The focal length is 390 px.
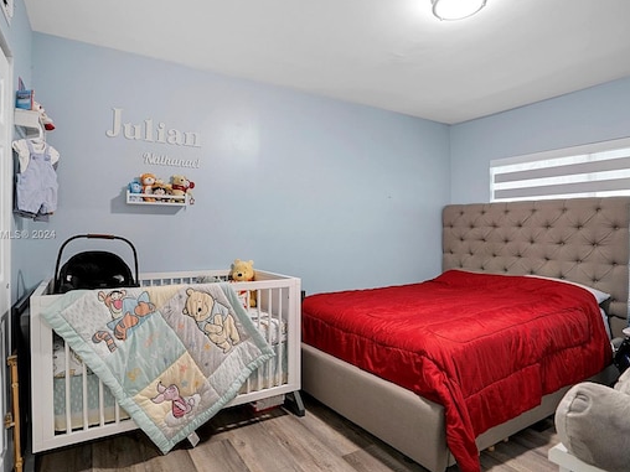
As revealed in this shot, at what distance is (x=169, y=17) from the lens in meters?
1.99

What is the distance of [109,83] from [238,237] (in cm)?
128

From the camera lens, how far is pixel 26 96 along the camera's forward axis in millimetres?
1659

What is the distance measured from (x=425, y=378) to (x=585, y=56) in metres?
2.25

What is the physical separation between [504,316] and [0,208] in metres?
2.42

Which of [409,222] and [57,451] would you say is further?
[409,222]

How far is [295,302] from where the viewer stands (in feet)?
7.45

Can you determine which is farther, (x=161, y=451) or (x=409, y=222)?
(x=409, y=222)

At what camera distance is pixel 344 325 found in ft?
7.40

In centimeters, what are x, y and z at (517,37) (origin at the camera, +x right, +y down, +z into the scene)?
(113, -112, 224)

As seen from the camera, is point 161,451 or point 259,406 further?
point 259,406

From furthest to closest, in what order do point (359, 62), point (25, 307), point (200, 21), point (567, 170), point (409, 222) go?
point (409, 222) → point (567, 170) → point (359, 62) → point (200, 21) → point (25, 307)

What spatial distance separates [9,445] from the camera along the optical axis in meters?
1.60

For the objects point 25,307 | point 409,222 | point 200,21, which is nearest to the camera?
point 25,307

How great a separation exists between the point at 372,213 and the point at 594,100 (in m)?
1.84

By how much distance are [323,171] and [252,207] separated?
72 cm

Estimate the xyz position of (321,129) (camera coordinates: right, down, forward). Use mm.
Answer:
(51, -884, 3219)

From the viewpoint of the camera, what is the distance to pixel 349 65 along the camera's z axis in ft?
8.49

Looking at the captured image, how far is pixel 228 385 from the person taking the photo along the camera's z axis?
198 centimetres

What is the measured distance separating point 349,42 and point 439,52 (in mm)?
580

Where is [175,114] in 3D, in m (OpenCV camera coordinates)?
(-0.94, -0.82, 2.55)

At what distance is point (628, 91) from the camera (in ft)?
9.32

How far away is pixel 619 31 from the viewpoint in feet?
7.27
